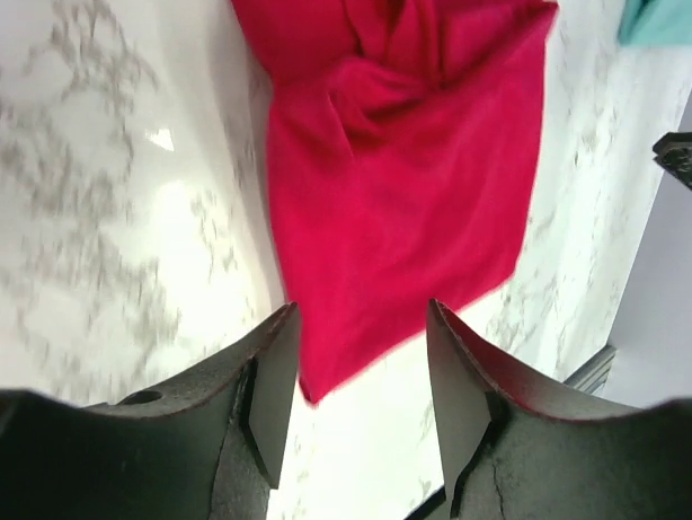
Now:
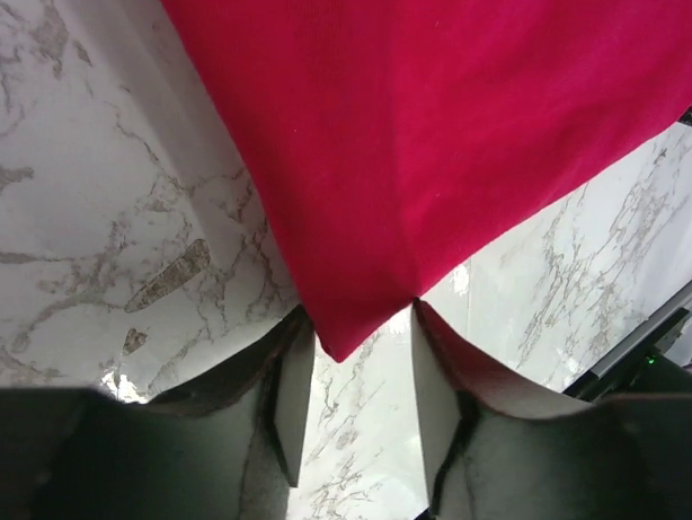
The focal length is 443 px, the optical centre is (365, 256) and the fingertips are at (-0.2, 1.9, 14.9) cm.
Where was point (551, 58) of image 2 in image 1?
[423, 258]
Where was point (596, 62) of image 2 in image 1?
[447, 259]
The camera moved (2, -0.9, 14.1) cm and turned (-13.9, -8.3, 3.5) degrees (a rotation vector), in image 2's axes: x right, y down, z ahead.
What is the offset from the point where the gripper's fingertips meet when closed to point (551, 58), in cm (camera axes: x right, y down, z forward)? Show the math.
Same point in image 1: (423, 258)
Lens distortion: small
Without the rotation = (423, 258) rotated by (13.9, 8.3, -3.5) degrees = (490, 141)
Parallax in y = 141 - 58 = 83 px
Pixels from centre = 141 - 256 = -115 px
Depth = (focal length · move down - pixels from centre · move ahead) / parallax = (443 · (-0.9) - (-115) · 14.1) / 83 = (-398.7 - (-1621.5)) / 83 = 1222.8 / 83 = 14.7 cm
Right of the camera = (x - centre x) · depth / focal length = (551 - 365) · 14.7 / 443 = 6.2 cm
Down from the camera = (y - centre y) · depth / focal length = (58 - 256) · 14.7 / 443 = -6.6 cm
From the fingertips = (right, down, depth) - fingertips = (6.2, -6.6, 14.7) - (-0.2, 1.9, 14.9) = (6.4, -8.5, -0.2) cm
Would the fingertips close on that exact spot? no
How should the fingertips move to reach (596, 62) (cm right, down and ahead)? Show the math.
Same point in image 1: (447, 259)
Lens distortion: small
Without the rotation = (447, 259) rotated by (13.9, 8.3, -3.5) degrees = (516, 140)
Parallax in x = 516 - 596 = -80 px
Pixels from centre = 516 - 365 = 151 px
Depth = (focal length · move right - pixels from centre · move ahead) / parallax = (443 · 2 - 151 · 14.1) / (-80) = (886 - 2129.1) / (-80) = -1243.1 / (-80) = 15.5 cm
Right of the camera ≈ 8.2 cm
Down from the camera ≈ -6.9 cm
From the fingertips = (right, down, depth) - fingertips = (8.2, -6.9, 15.5) - (-0.2, 1.9, 14.9) = (8.4, -8.8, 0.6) cm
Would the fingertips close on that exact spot? no
